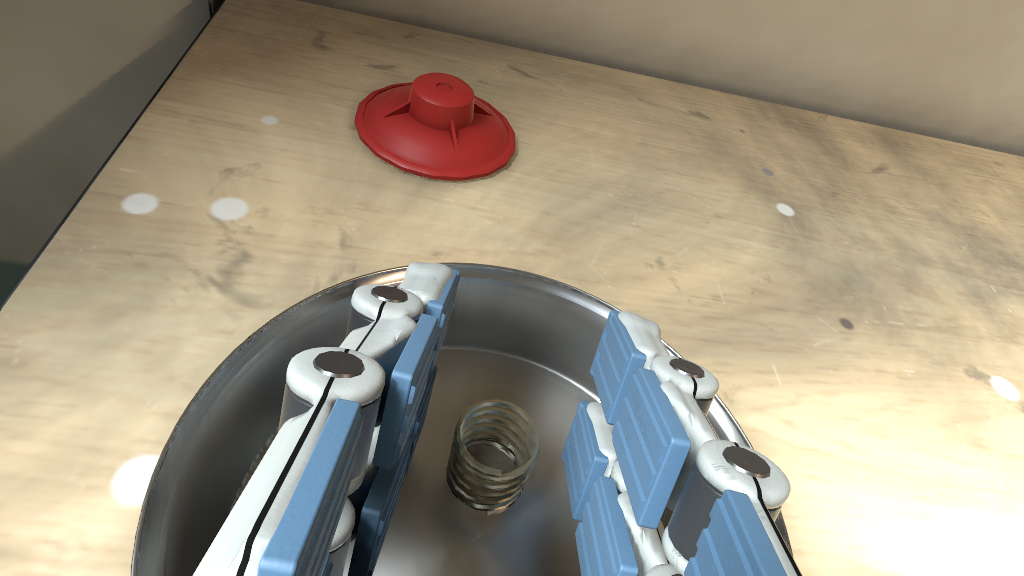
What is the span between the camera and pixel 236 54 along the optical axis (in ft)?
1.02

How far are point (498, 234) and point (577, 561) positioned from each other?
143mm

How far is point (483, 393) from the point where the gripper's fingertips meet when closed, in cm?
4.9

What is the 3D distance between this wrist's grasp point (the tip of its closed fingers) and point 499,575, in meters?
0.05

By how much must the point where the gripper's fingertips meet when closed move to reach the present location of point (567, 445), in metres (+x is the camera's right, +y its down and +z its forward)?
(0.016, 0.016, 0.023)

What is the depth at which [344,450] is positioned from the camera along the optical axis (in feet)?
0.26

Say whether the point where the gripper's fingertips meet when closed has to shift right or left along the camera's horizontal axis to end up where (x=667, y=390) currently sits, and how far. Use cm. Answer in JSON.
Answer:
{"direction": "right", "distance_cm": 3.1}

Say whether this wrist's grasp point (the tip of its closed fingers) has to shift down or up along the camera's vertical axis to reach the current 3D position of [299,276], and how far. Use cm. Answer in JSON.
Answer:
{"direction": "up", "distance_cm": 3.3}

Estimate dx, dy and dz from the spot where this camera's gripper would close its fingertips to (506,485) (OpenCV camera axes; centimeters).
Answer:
(-0.2, 2.2, 0.8)

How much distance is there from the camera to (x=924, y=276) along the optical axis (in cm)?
32.1

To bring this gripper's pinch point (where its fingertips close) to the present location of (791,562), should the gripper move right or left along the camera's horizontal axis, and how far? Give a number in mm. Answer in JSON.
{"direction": "right", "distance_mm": 36}

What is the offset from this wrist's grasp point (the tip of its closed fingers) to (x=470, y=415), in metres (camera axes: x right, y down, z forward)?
(-0.011, 0.006, 0.017)

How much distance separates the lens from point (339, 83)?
316mm

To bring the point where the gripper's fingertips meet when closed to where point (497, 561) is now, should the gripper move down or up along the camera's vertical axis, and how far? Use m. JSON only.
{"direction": "down", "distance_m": 0.045}

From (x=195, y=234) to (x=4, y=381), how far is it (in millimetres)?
76

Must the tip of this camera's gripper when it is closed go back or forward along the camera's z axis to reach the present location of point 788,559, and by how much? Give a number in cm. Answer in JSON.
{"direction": "back", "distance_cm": 6.7}

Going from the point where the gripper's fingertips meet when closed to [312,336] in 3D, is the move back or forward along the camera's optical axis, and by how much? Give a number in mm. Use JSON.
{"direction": "forward", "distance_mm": 24}

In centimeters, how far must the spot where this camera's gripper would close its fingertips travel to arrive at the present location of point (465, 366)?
5.6

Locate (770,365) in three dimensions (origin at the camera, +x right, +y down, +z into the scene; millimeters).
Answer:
(108, 32, 250)

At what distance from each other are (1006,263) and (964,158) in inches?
4.91
